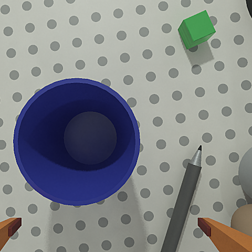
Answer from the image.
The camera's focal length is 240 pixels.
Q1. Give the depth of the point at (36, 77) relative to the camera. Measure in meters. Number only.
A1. 0.235

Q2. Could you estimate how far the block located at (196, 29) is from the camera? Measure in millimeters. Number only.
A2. 219

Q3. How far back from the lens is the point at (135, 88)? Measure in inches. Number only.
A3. 9.4

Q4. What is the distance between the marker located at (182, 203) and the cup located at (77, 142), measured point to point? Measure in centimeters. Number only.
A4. 11.3

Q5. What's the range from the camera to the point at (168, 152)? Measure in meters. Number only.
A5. 0.237

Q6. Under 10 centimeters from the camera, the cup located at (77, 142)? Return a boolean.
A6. False

